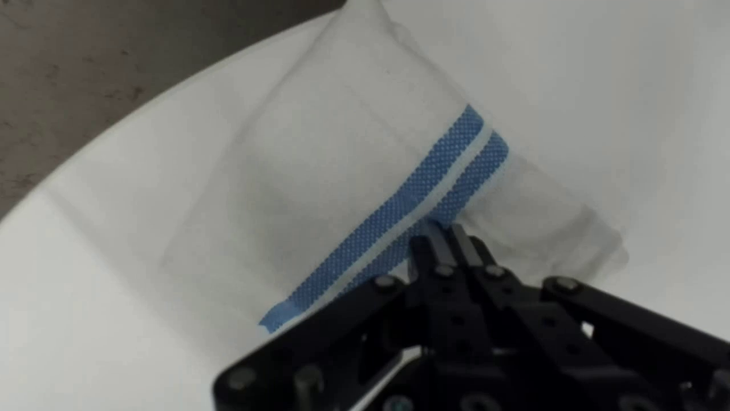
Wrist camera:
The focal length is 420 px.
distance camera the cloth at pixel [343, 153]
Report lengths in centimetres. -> 16.4 centimetres.
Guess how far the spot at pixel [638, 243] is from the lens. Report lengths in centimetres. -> 21.9 centimetres.
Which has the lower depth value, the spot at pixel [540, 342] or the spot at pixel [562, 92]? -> The spot at pixel [540, 342].
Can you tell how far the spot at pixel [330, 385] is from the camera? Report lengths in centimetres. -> 9.1 centimetres.
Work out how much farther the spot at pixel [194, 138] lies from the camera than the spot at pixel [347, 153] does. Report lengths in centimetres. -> 3.2 centimetres.
